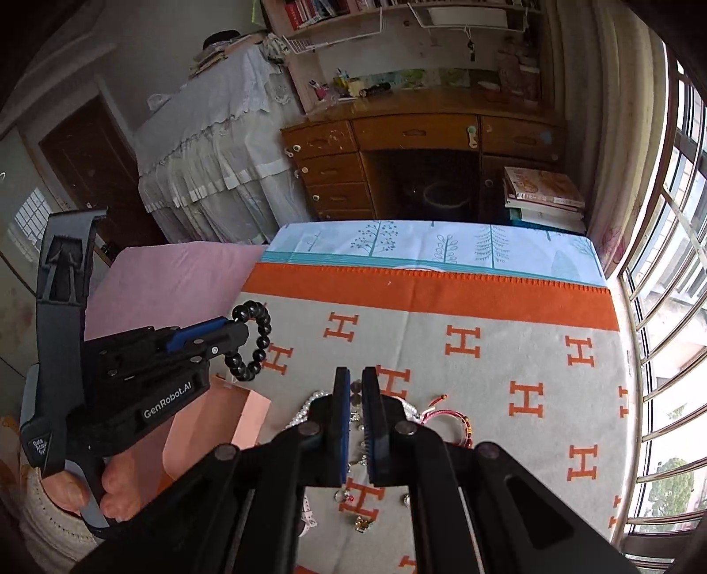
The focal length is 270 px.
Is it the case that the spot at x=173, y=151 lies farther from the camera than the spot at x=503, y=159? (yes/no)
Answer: Yes.
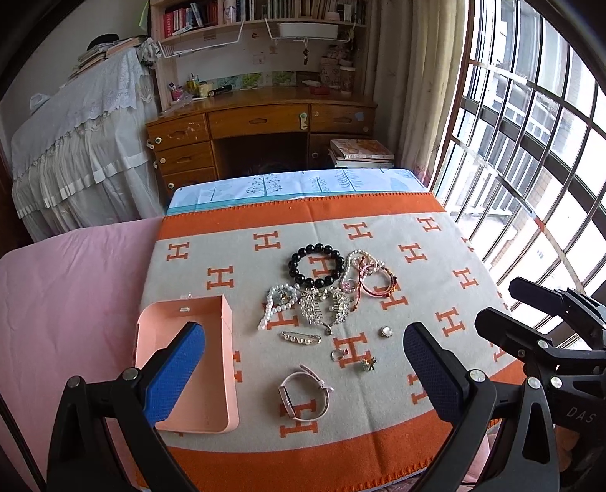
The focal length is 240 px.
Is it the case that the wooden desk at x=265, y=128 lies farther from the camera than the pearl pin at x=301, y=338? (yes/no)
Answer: Yes.
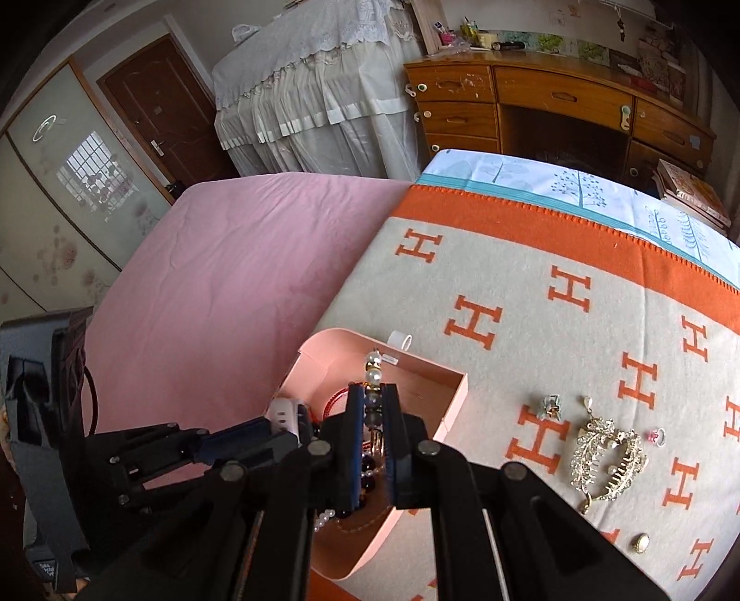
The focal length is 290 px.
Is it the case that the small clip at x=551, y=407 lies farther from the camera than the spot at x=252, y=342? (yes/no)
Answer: No.
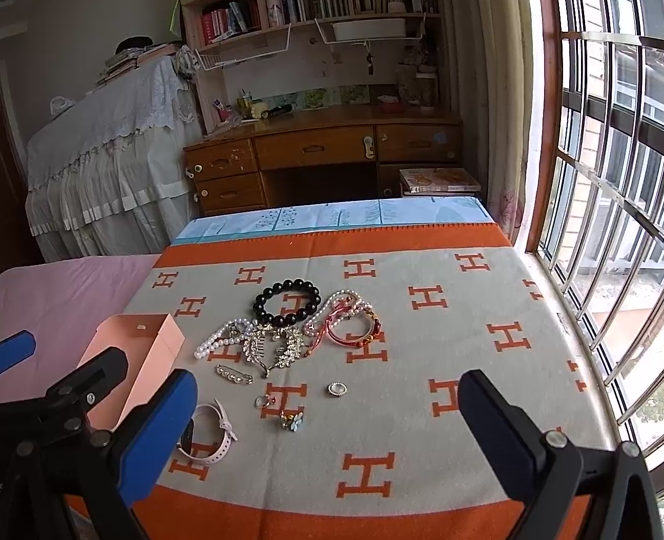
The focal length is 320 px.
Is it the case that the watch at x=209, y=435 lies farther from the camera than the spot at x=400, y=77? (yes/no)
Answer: No.
